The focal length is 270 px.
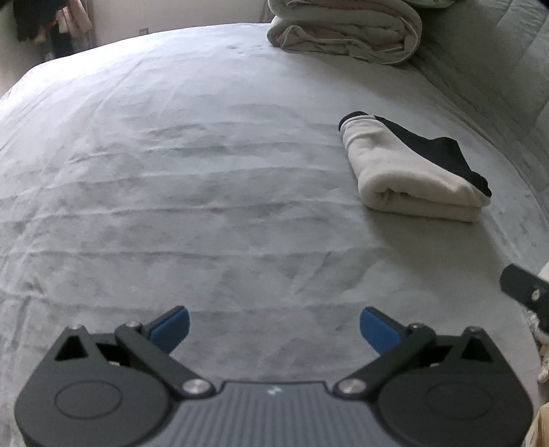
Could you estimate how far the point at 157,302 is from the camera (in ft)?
0.727

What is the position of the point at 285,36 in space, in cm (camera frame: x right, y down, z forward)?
(3.5, -58.3, 68.0)

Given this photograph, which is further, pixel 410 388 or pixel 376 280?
pixel 376 280

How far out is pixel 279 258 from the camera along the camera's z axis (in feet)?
0.854

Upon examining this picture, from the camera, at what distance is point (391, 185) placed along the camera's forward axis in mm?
276

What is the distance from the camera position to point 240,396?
54 mm

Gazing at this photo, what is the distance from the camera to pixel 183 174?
1.067 ft

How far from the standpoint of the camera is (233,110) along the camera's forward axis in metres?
0.427

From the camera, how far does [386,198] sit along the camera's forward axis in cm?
29.1

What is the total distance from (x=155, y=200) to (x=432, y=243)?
0.339 m

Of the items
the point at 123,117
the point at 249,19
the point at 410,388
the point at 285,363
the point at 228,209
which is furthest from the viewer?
the point at 249,19

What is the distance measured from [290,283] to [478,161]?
45.1 centimetres

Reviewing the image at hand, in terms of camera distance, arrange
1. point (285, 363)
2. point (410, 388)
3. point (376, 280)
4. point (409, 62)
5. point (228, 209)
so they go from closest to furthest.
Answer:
point (410, 388) → point (285, 363) → point (376, 280) → point (228, 209) → point (409, 62)

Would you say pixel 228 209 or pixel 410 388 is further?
pixel 228 209

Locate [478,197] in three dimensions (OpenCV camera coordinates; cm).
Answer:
(25.8, -3.9, 26.5)

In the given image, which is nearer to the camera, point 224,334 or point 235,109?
point 224,334

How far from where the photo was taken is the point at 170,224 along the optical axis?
0.907ft

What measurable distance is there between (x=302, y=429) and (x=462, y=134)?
0.622m

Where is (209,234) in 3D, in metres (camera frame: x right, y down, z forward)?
(-0.068, 0.011, 0.273)

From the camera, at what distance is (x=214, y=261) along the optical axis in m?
0.254

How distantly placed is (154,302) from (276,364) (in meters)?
0.123

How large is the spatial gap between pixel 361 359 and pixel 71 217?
1.222 ft

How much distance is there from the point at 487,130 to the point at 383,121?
0.377 meters
